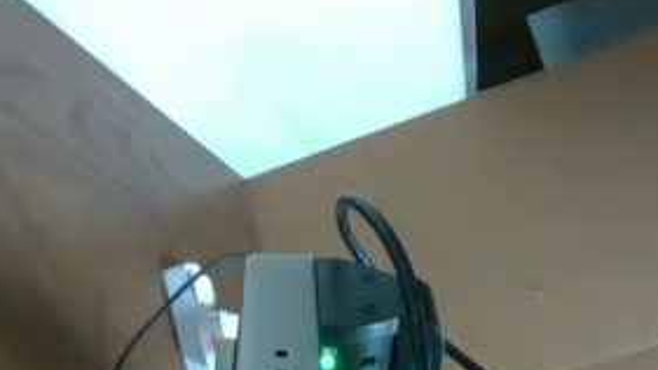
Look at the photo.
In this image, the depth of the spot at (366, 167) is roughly 111 cm.
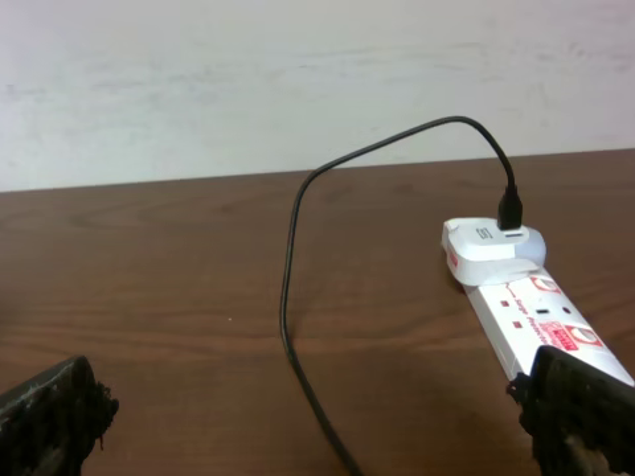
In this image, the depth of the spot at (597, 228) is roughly 45 cm.
